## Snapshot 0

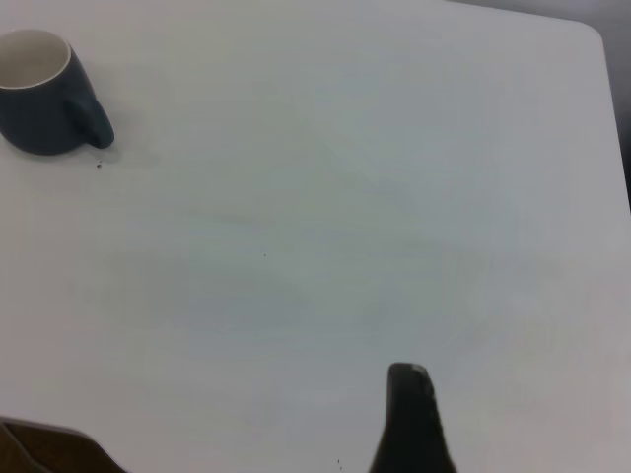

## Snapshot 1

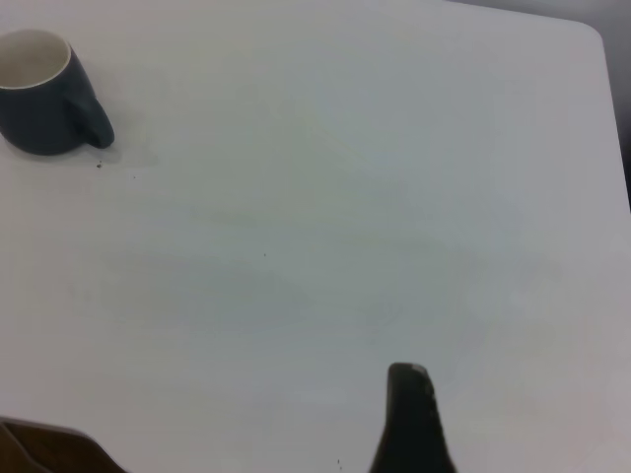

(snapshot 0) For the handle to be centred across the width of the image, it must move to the right.
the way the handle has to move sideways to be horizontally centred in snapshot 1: right.
